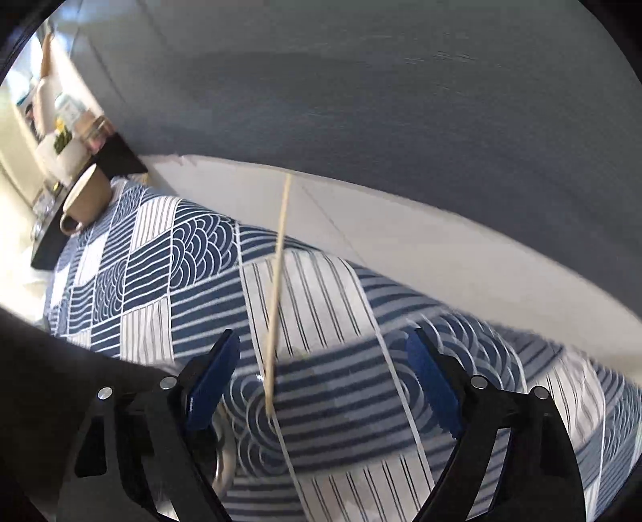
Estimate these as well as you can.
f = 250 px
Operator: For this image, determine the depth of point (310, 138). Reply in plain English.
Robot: The estimated depth of point (310, 138) from the camera is 15.5cm.
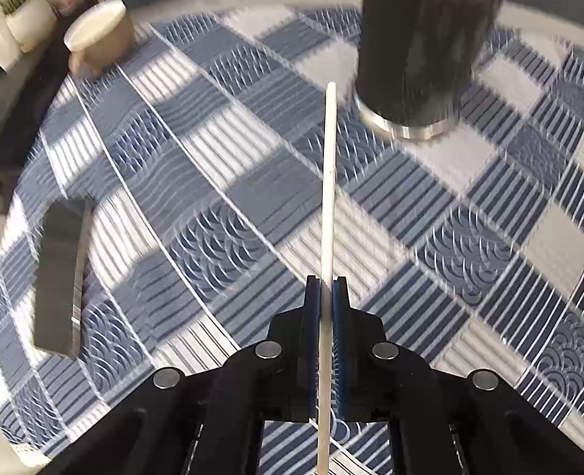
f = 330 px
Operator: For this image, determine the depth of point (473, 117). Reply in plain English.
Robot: The estimated depth of point (473, 117) from the camera is 28.0cm.
